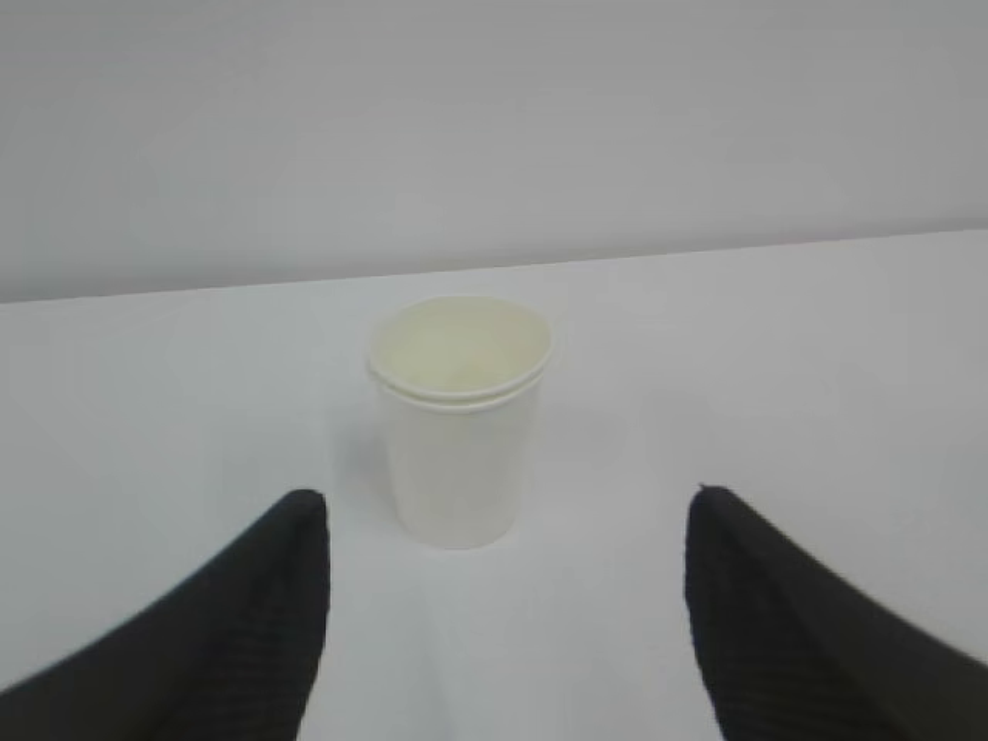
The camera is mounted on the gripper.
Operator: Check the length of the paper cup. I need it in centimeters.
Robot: 10.1 cm
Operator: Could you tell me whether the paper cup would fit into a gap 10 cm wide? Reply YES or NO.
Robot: YES
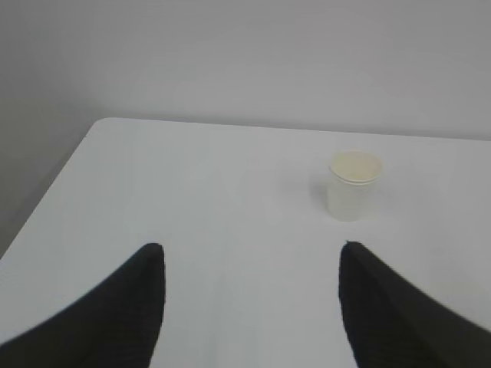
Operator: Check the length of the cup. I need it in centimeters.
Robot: 10.3 cm
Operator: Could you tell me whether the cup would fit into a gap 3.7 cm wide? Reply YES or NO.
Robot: NO
